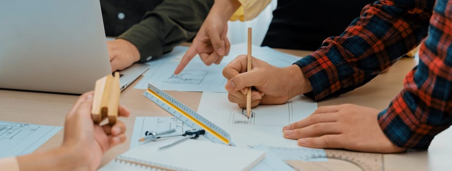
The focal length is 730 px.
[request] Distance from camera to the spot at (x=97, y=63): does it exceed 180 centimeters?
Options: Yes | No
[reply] No
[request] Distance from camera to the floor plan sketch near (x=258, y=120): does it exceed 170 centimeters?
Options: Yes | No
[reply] No
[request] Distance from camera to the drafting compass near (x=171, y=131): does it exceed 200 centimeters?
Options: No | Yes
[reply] No
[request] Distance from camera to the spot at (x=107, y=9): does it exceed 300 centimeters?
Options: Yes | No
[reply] No
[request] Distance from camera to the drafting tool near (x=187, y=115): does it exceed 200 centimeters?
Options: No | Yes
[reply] No
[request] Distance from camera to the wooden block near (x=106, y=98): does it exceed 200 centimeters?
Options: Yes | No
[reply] No
